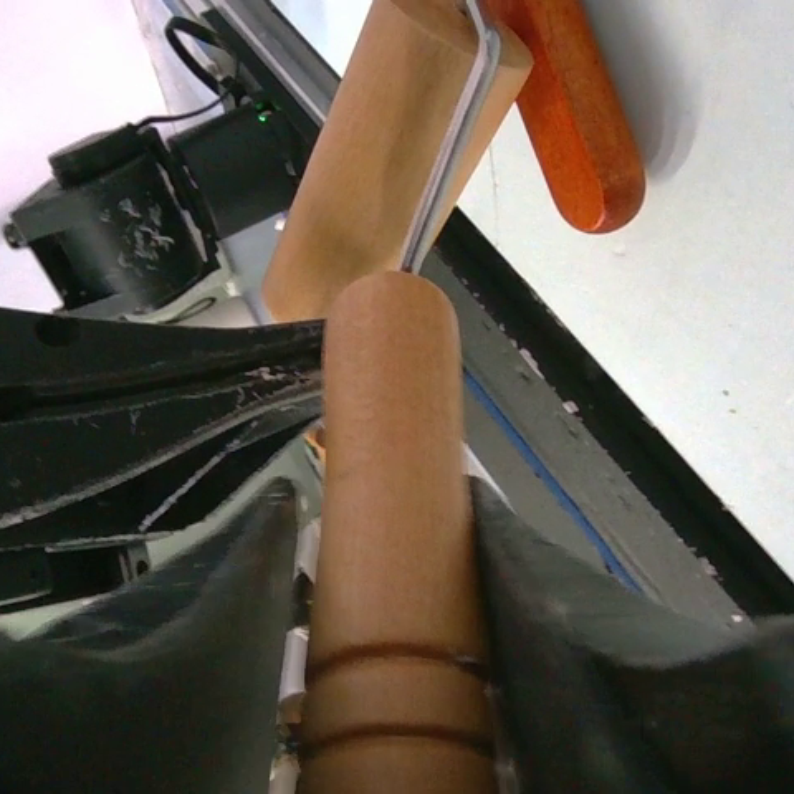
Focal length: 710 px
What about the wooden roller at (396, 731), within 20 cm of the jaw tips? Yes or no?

yes

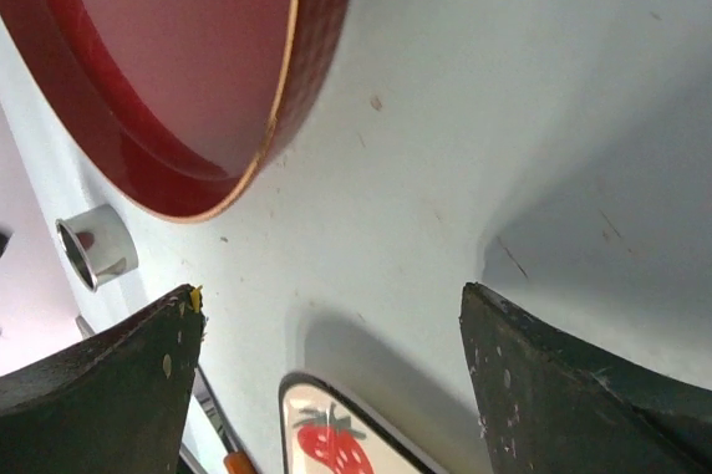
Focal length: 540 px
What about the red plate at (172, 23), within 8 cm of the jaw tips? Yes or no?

no

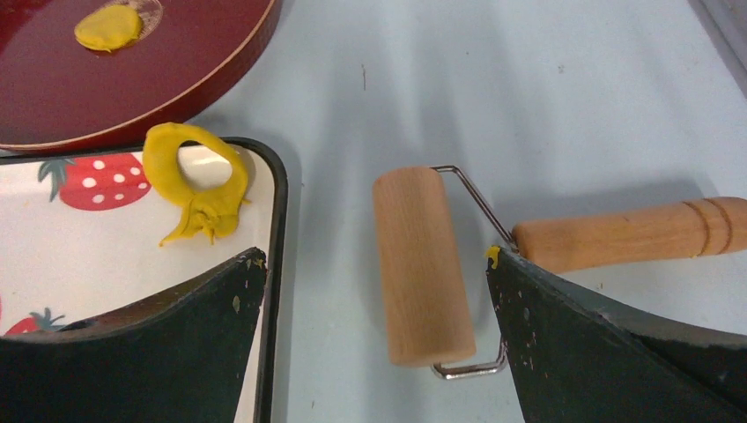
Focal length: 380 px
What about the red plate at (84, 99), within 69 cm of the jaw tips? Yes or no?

yes

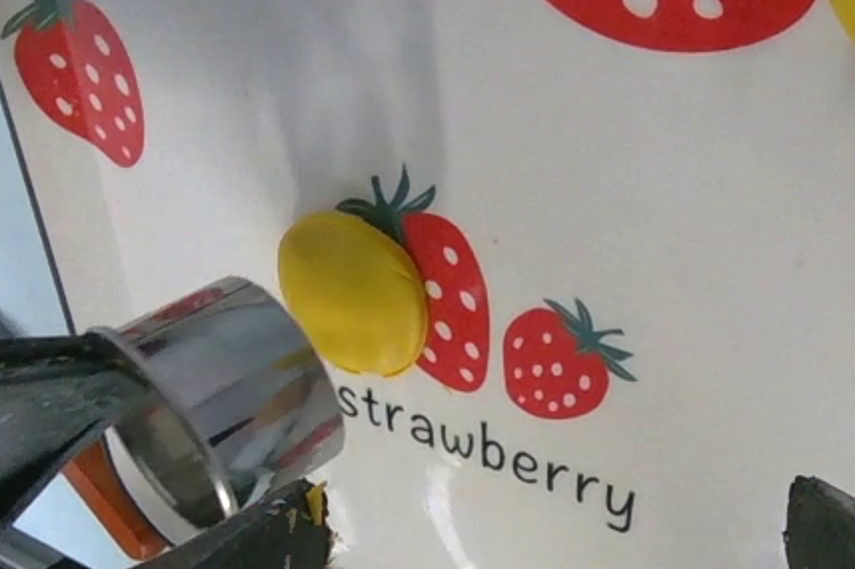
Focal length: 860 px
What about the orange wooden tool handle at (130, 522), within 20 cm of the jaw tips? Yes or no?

no

